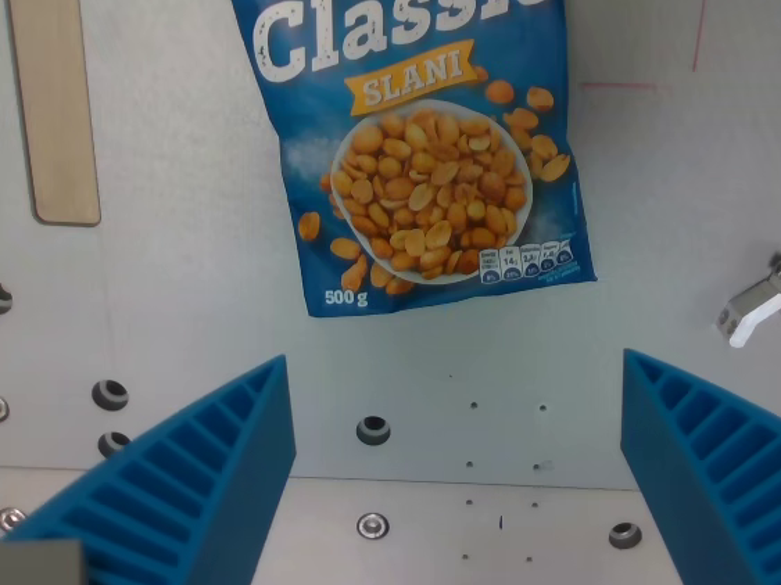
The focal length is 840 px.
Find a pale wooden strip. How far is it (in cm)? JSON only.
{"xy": [53, 96], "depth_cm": 46.7}
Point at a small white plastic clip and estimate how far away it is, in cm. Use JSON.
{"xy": [780, 294], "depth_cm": 50.6}
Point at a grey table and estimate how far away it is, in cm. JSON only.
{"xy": [458, 388], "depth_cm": 55.5}
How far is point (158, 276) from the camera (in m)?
0.52
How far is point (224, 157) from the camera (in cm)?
48.3
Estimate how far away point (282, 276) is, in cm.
51.7
